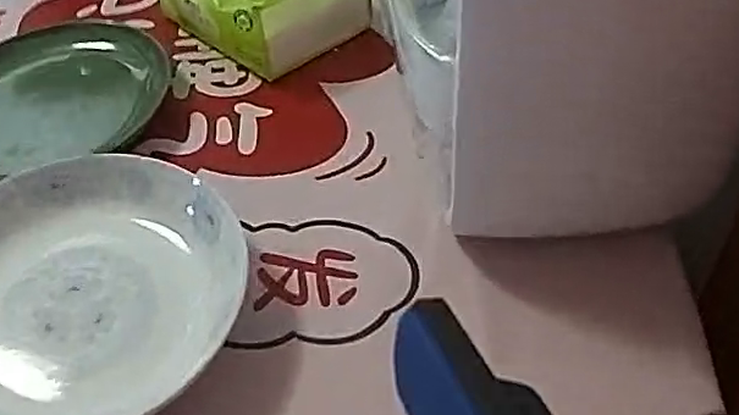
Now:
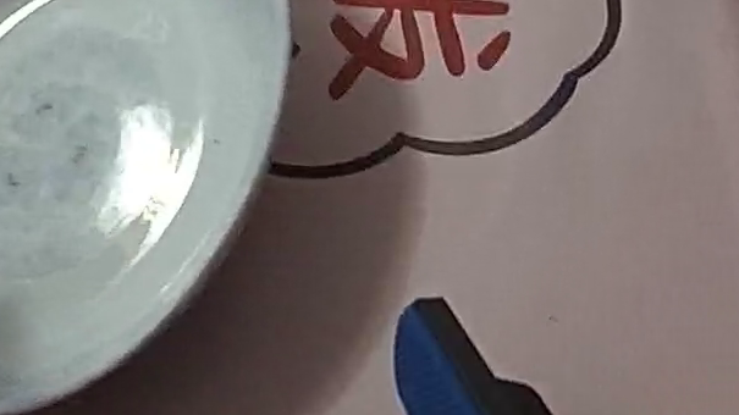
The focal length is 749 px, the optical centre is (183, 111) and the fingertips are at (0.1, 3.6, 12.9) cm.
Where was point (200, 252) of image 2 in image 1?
[177, 378]
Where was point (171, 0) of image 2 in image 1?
[165, 241]
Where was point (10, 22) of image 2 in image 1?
[49, 232]
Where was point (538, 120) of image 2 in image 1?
[366, 331]
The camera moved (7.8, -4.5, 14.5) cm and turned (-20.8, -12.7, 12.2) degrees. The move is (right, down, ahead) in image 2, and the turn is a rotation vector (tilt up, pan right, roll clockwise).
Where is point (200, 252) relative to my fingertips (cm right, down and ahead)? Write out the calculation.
Same point in image 1: (177, 378)
Lens distortion: too large to triangulate
Estimated depth ≈ 16.2 cm
Right of the camera = (x - centre x) × depth / focal length = (200 - 183) × 16.2 / 749 = 0.4 cm
Down from the camera = (y - centre y) × depth / focal length = (252 - 111) × 16.2 / 749 = 3.0 cm
From the fingertips = (right, down, depth) - fingertips = (0.4, 3.0, 16.2) - (0.1, 3.6, 12.9) = (0.3, -0.6, 3.3) cm
Would the fingertips close on that exact spot? no
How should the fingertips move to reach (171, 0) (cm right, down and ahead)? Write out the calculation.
Same point in image 1: (165, 241)
Lens distortion: small
Without the rotation = (165, 241) rotated by (20.8, 12.7, -12.2) degrees = (333, -51)
Parallax in x = 333 - 171 = 162 px
Pixels from centre = 333 - 183 = 150 px
Depth = (focal length × move right - pixels from centre × move ahead) / parallax = (749 × 7.8 - 150 × 14.5) / 162 = (5842.2 - 2175) / 162 = 3667.2 / 162 = 22.6 cm
Right of the camera = (x - centre x) × depth / focal length = (171 - 183) × 22.6 / 749 = -0.4 cm
Down from the camera = (y - centre y) × depth / focal length = (0 - 111) × 22.6 / 749 = -3.3 cm
From the fingertips = (right, down, depth) - fingertips = (-0.4, -3.3, 22.6) - (0.1, 3.6, 12.9) = (-0.5, -6.9, 9.7) cm
Would the fingertips close on that exact spot? no
